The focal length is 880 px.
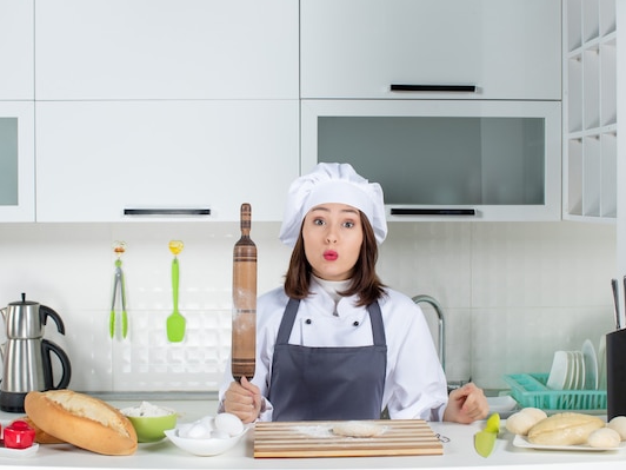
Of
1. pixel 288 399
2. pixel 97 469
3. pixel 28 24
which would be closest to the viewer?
pixel 97 469

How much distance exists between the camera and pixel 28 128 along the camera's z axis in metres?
2.43

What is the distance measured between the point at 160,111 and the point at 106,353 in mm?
835

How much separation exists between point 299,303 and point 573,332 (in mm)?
1216

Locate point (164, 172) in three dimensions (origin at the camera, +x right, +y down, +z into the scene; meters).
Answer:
(-0.41, -0.17, 2.44)

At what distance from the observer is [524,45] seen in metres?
2.49

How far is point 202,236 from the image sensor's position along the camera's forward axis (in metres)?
2.79

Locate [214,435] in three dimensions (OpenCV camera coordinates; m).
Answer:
(-0.15, 0.30, 1.31)

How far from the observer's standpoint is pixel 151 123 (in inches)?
95.8

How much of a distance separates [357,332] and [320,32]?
0.89m

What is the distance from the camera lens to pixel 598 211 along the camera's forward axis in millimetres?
2331

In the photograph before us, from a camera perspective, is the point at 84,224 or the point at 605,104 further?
the point at 84,224

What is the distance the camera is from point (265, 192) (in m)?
2.43

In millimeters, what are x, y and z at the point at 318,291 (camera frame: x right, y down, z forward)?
(12, 132, 2067)

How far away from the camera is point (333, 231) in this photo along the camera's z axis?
1985mm

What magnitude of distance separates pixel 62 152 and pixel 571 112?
55.8 inches

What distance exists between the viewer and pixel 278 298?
209 cm

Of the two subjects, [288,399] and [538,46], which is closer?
[288,399]

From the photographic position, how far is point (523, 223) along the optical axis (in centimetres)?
286

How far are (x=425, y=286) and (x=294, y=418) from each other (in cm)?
99

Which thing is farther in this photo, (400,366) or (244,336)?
(400,366)

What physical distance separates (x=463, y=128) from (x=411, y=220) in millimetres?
305

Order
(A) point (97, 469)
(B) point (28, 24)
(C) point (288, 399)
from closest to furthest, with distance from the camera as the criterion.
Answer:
(A) point (97, 469) → (C) point (288, 399) → (B) point (28, 24)
